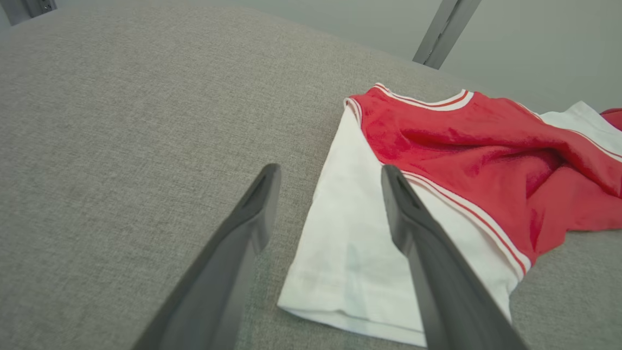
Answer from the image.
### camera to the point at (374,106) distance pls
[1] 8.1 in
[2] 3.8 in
1

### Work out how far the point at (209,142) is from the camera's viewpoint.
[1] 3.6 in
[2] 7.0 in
2

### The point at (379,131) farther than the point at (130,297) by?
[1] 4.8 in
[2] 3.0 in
2

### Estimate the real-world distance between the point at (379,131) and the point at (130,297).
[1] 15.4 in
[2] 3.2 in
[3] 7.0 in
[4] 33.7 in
3

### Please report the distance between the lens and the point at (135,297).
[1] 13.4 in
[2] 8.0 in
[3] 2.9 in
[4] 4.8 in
4

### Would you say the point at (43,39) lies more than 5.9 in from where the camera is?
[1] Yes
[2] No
1

